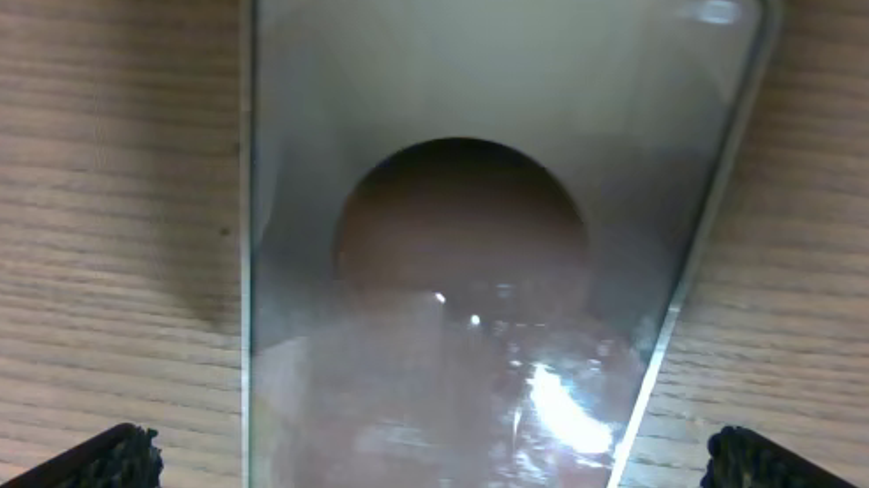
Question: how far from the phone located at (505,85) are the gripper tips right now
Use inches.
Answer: 2.5 inches

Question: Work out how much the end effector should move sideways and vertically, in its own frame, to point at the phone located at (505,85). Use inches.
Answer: right by 0.5 inches and up by 2.3 inches

